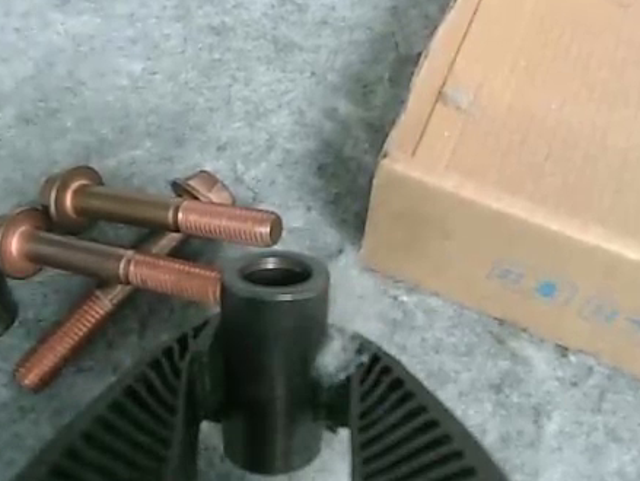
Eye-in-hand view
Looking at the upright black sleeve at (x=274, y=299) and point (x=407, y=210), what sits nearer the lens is the upright black sleeve at (x=274, y=299).
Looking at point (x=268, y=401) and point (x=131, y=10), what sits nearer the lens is point (x=268, y=401).
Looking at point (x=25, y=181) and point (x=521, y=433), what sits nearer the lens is point (x=521, y=433).
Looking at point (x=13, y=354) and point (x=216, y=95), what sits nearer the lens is point (x=13, y=354).
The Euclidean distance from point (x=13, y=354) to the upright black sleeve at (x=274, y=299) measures 0.102 metres.
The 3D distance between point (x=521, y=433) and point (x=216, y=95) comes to 0.140 metres.
